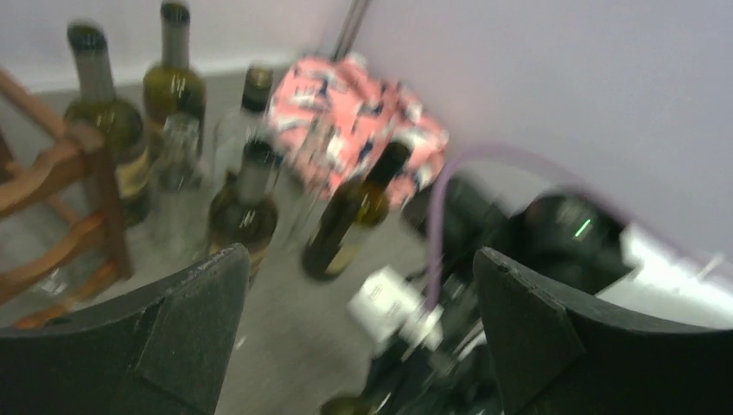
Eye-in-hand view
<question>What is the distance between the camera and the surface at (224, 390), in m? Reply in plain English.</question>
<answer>Along the camera's viewing axis, the surface at (224, 390) is 0.469 metres out.</answer>
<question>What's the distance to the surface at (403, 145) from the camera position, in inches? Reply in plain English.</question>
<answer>The surface at (403, 145) has a depth from the camera of 16.0 inches.</answer>
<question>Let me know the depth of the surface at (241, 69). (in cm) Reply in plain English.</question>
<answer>The camera sees the surface at (241, 69) at a depth of 80.6 centimetres.</answer>
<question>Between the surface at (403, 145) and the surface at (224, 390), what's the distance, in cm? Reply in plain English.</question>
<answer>Measured point to point, the surface at (403, 145) and the surface at (224, 390) are 37.6 centimetres apart.</answer>
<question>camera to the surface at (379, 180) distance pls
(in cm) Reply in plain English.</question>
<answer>The surface at (379, 180) sits 43.2 centimetres from the camera.</answer>
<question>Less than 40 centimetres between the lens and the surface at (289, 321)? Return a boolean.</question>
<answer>false</answer>
